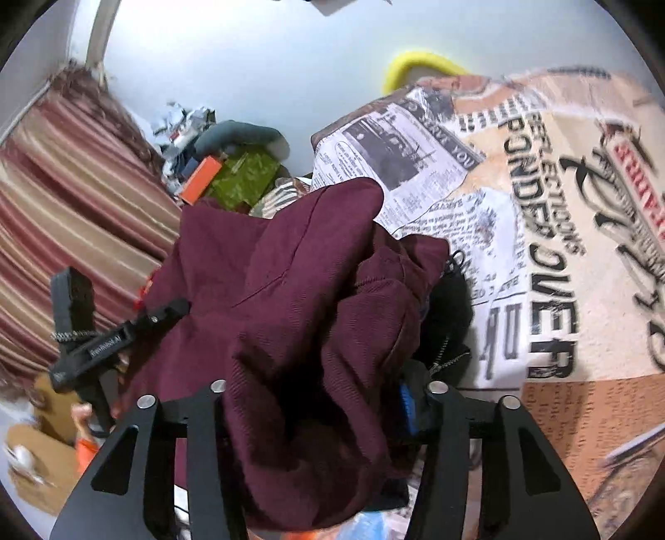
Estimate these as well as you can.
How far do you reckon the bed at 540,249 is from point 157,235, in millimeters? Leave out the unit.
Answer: 1771
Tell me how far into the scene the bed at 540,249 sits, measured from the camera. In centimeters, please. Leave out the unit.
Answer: 14.7
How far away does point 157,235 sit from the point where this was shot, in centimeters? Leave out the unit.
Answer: 139.0
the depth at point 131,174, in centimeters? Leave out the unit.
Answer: 123.7
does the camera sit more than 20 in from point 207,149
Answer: yes
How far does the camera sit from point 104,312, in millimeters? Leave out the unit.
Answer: 1146
